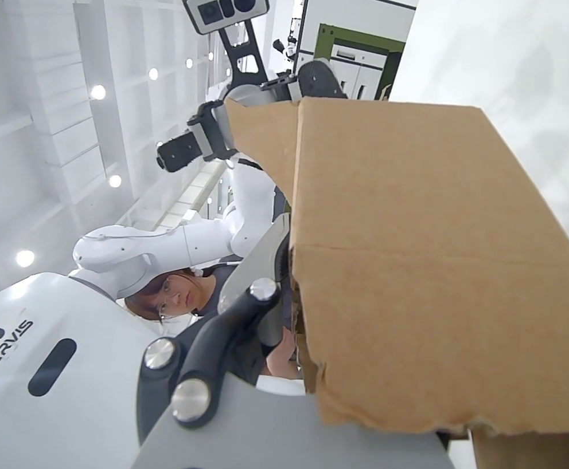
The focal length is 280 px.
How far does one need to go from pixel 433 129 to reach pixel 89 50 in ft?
17.279

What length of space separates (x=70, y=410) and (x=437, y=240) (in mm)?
435

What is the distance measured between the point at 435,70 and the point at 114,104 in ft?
16.068

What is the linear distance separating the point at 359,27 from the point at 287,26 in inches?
164.58

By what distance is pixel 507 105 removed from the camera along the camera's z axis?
0.215 m

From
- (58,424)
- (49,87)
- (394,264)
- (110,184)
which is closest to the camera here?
(394,264)

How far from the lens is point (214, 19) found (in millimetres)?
206

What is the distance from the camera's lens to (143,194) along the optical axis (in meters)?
5.055

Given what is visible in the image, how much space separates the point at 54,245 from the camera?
3.984 meters

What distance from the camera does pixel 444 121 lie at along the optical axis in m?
0.098

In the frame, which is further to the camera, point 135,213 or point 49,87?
point 135,213

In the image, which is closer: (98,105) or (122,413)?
(122,413)

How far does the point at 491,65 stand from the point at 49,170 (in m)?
5.111

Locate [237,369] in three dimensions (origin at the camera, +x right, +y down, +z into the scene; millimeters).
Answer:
(-12, 34, 73)

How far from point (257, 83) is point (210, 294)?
752 millimetres

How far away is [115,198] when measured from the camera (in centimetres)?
466.0

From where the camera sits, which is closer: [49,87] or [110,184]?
[49,87]

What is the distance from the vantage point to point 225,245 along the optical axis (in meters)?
0.534

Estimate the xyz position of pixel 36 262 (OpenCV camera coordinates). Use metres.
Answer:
(-3.350, 0.381, 3.813)

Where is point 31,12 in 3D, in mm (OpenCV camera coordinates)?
(-2937, -2519, 2805)

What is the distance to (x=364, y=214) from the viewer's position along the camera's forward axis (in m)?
0.073

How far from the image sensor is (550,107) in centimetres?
17.2

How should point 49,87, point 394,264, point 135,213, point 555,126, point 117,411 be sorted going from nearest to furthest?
1. point 394,264
2. point 555,126
3. point 117,411
4. point 49,87
5. point 135,213
